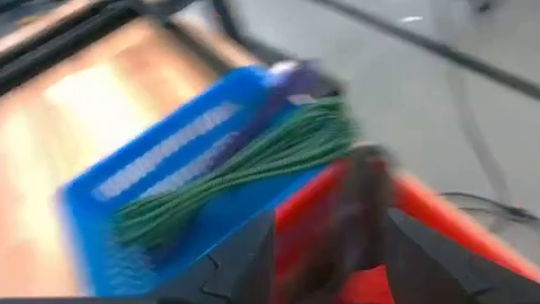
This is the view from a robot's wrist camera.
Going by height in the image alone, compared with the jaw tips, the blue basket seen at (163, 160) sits higher.
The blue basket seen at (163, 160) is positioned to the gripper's left.
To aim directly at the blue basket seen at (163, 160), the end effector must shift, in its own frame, down.
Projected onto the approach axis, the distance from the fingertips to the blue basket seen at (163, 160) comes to 14 cm.
